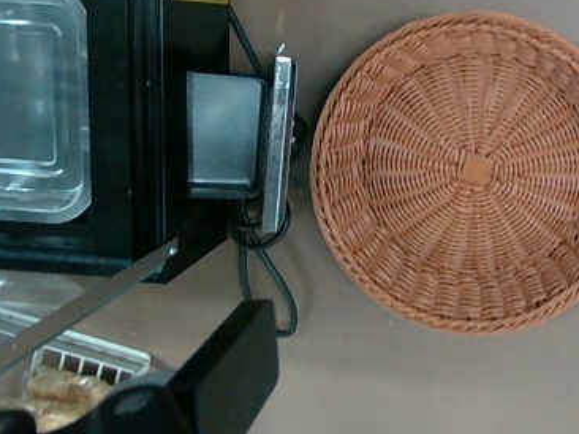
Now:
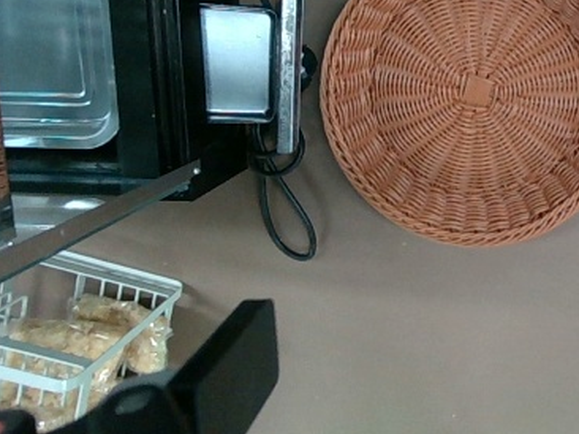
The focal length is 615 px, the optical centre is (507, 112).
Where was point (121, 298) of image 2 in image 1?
[82, 372]
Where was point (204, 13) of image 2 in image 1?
[191, 81]
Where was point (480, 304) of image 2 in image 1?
[468, 390]
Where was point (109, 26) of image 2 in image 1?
[87, 92]
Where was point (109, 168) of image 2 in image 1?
[77, 244]
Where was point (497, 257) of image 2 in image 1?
[489, 341]
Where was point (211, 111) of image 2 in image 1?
[192, 182]
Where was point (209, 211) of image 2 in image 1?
[184, 281]
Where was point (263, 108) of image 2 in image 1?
[248, 179]
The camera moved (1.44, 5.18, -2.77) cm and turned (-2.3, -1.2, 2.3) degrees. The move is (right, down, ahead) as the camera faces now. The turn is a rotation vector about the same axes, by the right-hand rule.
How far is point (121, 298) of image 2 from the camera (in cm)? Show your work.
In image 1: (82, 372)
Lens distortion: small
With the camera's turn undone = (82, 372) rotated by (2.3, 1.2, -2.3) degrees = (117, 356)
Shift in y = 356 - 298 = 58 px
Pixels from centre = 356 - 112 = 244 px
Depth = (focal length * move down - pixels from centre * move ahead) / shift = (615 * 5.18 - 244 * (-2.77)) / 58 = (3185.7 - (-675.88)) / 58 = 3861.58 / 58 = 66.6 cm
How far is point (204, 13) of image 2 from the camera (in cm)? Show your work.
In image 1: (191, 81)
Lens distortion: small
With the camera's turn undone = (191, 81) rotated by (2.3, 1.2, -2.3) degrees = (205, 69)
Shift in y = 69 - 13 = 56 px
Pixels from centre = 69 - 112 = -43 px
Depth = (focal length * move down - pixels from centre * move ahead) / shift = (615 * 5.18 - (-43) * (-2.77)) / 56 = (3185.7 - 119.11) / 56 = 3066.59 / 56 = 54.8 cm
